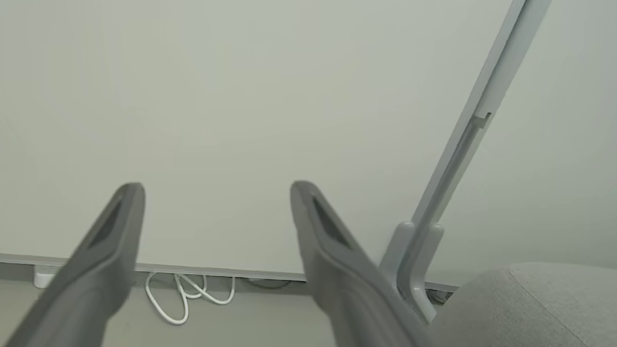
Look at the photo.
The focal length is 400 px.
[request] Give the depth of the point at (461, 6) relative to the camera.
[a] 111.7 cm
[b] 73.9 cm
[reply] [b]
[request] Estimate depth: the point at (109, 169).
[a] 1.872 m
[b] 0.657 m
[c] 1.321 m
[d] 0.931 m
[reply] [b]
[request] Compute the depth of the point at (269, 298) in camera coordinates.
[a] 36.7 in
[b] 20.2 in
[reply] [a]
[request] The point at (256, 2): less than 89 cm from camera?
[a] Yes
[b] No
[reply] [a]
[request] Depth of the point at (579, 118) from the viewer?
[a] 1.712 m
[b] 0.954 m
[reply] [b]
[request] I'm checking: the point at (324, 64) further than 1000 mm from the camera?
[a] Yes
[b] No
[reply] [b]
